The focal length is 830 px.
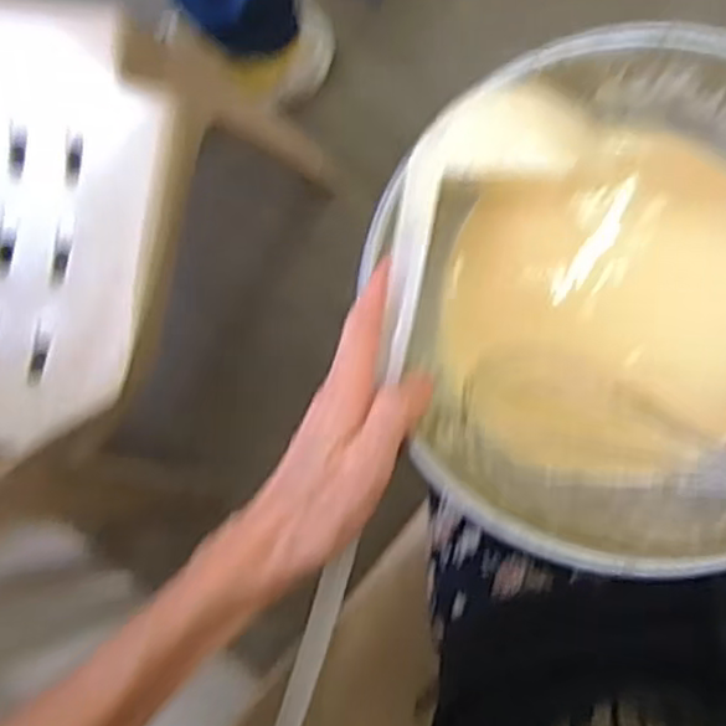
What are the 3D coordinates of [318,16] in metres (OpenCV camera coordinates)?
(-0.050, -0.404, 0.970)

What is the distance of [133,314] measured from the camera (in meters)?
0.60

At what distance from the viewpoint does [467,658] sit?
465 millimetres

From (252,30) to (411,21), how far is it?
255mm

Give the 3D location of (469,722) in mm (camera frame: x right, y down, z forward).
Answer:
(59, 195, 446)

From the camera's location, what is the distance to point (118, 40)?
60.8 centimetres

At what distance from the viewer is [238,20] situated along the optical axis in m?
0.82

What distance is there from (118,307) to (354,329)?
28.6 cm

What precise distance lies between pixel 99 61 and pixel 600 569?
0.49m

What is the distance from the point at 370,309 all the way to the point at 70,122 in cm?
37.3

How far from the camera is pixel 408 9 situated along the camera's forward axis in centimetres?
101.0

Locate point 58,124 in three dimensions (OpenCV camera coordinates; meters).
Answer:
(-0.227, -0.180, 0.638)

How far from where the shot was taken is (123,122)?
23.44 inches

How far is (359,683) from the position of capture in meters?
0.58

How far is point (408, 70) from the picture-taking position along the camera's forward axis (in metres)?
1.03

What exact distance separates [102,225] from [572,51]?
0.37 metres

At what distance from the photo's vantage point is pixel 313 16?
0.96 meters

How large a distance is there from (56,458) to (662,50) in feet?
1.53
